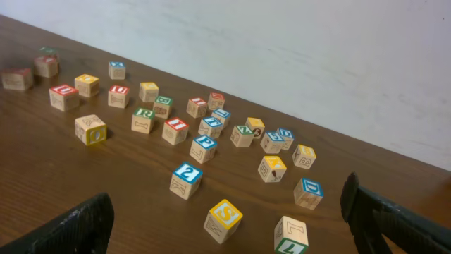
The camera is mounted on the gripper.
Measured sideways from the fingers, the position of the cube @ (89, 125) is 19 cm left.
Relative to the jaws, the side-to-side position of the butterfly block @ (309, 195) is 12 cm right.
The range from the camera to the butterfly block @ (309, 195) is 33 cm.
